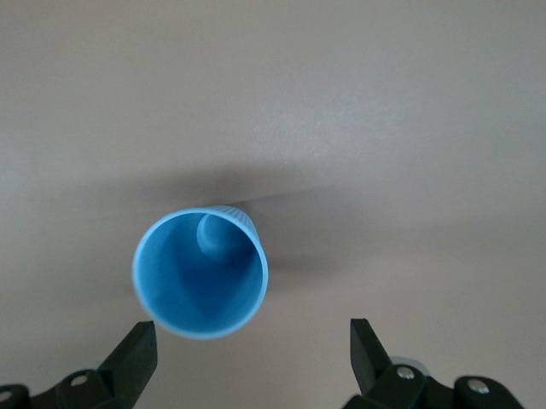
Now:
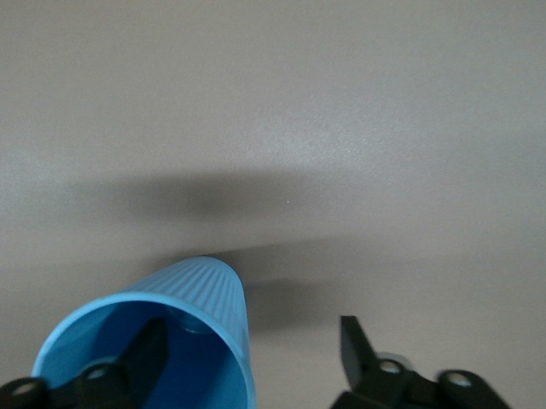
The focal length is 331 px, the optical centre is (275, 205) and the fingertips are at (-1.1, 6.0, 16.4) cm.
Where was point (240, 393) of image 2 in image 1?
[258, 279]
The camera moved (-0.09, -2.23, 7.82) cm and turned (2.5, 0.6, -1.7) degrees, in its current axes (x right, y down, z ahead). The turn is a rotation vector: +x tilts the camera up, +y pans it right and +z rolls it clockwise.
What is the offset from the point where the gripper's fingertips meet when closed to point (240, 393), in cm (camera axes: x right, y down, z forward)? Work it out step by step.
Same point in image 1: (258, 279)
Lens distortion: small
Without the rotation = (258, 279) rotated by (-2.5, -0.6, 1.7) degrees = (252, 294)
Shift in y = 294 − 393 = -99 px
Pixels from centre = 294 − 205 = 89 px
Depth = (focal length × move down − pixels from centre × move ahead) / shift = (331 × (-2.23) − 89 × 7.82) / (-99) = (-738.13 − 695.98) / (-99) = -1434.11 / (-99) = 14.5 cm
Right of the camera = (x − centre x) × depth / focal length = (240 − 275) × 14.5 / 331 = -1.5 cm
Down from the camera = (y − centre y) × depth / focal length = (393 − 205) × 14.5 / 331 = 8.2 cm
From the fingertips = (right, down, depth) − fingertips = (-1.5, 8.2, 14.5) − (-1.1, 6.0, 16.4) = (-0.4, 2.2, -1.9) cm
Would closing now pinch that exact spot? no
